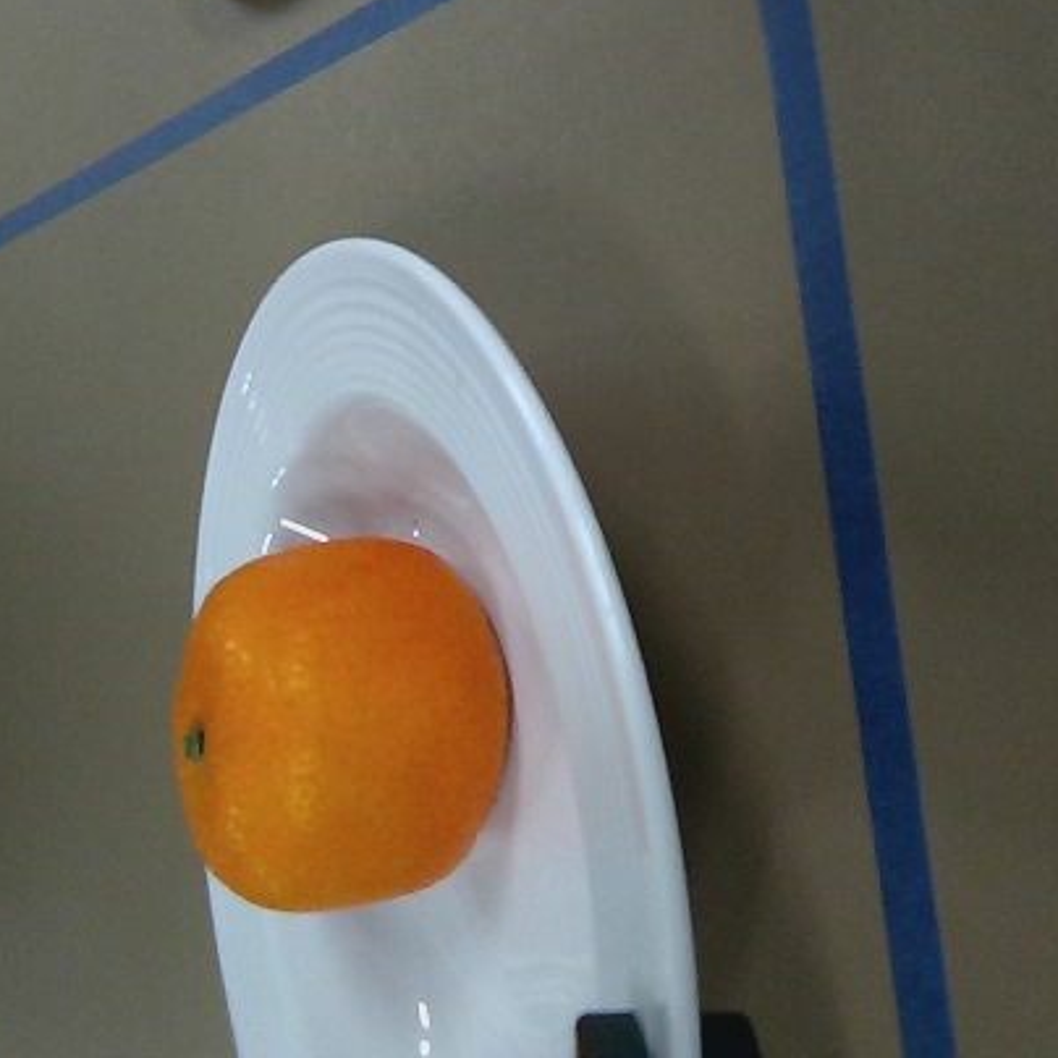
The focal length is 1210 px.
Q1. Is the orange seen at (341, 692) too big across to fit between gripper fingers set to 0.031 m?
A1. yes

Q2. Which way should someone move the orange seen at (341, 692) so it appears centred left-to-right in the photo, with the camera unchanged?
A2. right

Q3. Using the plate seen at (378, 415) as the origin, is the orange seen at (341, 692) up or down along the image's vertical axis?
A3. down

